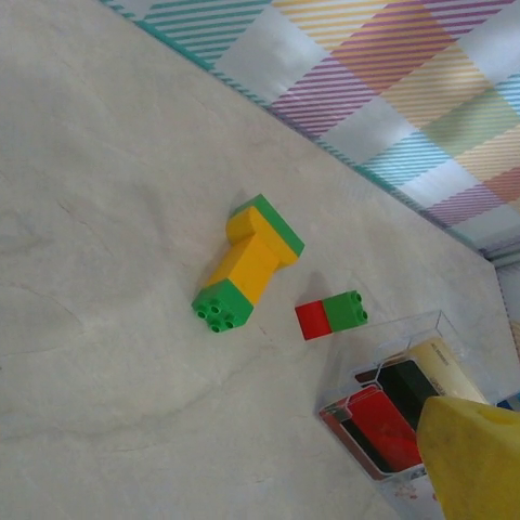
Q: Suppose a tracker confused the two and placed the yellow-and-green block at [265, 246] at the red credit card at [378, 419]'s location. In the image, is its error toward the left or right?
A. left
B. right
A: B
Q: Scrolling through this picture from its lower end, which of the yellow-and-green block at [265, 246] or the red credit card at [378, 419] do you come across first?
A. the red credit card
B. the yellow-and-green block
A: A
